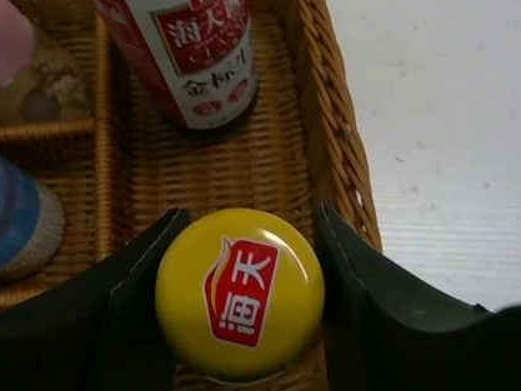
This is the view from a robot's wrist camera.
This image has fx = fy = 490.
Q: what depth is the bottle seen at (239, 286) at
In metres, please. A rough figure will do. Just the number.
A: 0.09
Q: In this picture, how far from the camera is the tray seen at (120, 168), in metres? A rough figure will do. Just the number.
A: 0.27
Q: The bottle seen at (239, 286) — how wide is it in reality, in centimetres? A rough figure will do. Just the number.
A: 3
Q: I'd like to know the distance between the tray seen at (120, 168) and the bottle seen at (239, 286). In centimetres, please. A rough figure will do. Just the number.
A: 19
